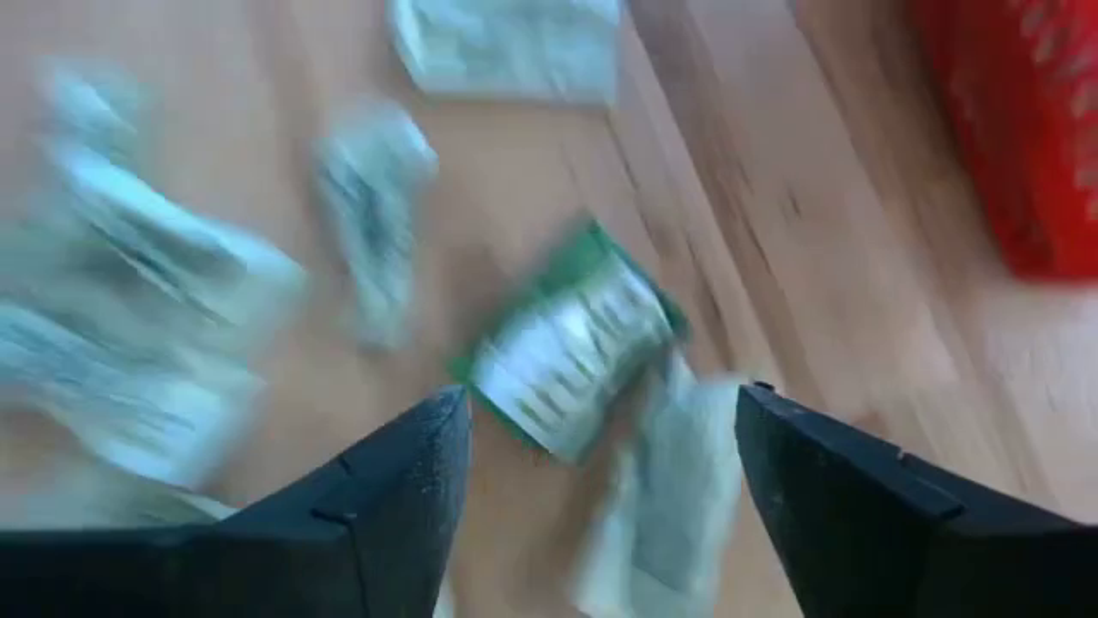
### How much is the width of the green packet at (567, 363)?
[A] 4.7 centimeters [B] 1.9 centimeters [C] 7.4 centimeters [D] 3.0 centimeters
[A] 4.7 centimeters

